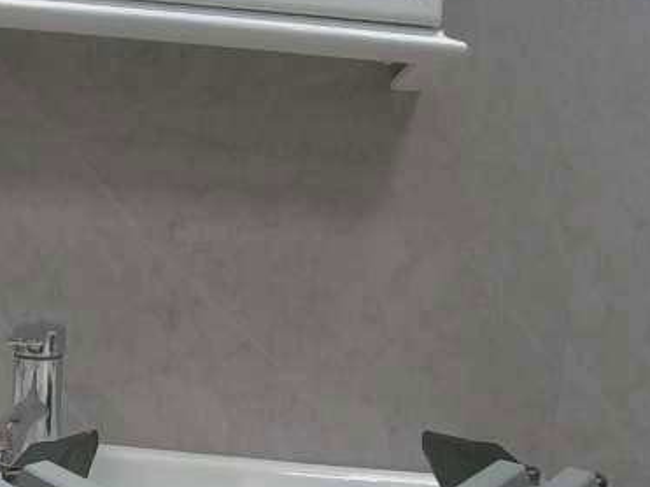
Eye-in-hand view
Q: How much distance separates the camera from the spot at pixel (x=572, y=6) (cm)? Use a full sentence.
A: From where the picture was taken, the spot at pixel (x=572, y=6) is about 69.6cm away.
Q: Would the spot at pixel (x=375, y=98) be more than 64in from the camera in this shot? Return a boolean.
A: false
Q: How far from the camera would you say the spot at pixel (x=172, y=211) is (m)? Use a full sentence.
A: Along the camera's viewing axis, the spot at pixel (x=172, y=211) is 0.639m out.
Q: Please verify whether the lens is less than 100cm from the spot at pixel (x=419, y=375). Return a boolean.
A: true
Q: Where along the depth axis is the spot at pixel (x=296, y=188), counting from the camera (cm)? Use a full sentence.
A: The z-distance from the camera to the spot at pixel (x=296, y=188) is 65.6cm.
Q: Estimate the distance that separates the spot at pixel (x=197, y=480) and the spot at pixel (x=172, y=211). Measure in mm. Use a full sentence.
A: The estimated distance from the spot at pixel (x=172, y=211) to the spot at pixel (x=197, y=480) is 255mm.
